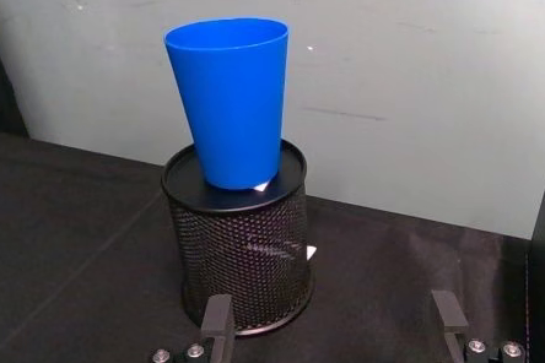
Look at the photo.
| depth of the blue cup at (227,60) | 22 centimetres |
| width (the blue cup at (227,60)) | 5 centimetres |
| the blue cup at (227,60) tip-to-tip length | 10 centimetres |
